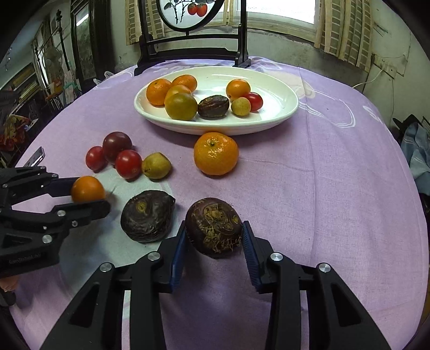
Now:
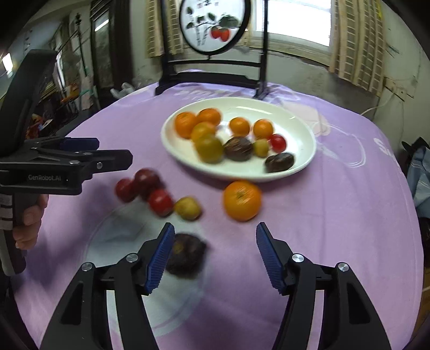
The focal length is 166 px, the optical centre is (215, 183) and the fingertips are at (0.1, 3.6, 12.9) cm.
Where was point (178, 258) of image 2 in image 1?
[140, 217]
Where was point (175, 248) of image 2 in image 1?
[137, 206]
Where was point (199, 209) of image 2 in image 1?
[169, 166]
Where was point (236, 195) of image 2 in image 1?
[207, 146]
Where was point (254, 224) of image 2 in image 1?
[232, 179]
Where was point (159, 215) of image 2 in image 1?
[127, 179]
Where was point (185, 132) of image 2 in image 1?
[159, 98]
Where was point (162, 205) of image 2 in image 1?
[129, 164]
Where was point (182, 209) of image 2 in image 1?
[147, 165]
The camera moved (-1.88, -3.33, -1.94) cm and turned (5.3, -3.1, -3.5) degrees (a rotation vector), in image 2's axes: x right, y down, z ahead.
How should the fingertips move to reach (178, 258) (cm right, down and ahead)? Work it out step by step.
Match in image 1: (140, 217)
Lens distortion: too large to triangulate
Depth by eye ≈ 13.4 cm
Right of the camera ≈ -3.3 cm
Down from the camera ≈ 6.6 cm
Offset = (right, down, depth) − fingertips = (-3.3, 6.6, 13.4) − (0.1, 3.6, 12.9) = (-3.4, 3.0, 0.5) cm
If I closed now, would that point be between the fingertips? no
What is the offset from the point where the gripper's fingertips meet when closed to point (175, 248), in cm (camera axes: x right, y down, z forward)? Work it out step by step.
Match in image 1: (137, 206)
Lens distortion: too large to triangulate
Depth by eye ≈ 14.0 cm
Right of the camera ≈ -3.6 cm
Down from the camera ≈ 5.9 cm
Offset = (right, down, depth) − fingertips = (-3.6, 5.9, 14.0) − (0.1, 3.6, 12.9) = (-3.7, 2.3, 1.1) cm
If I closed now, would that point be between the fingertips? no
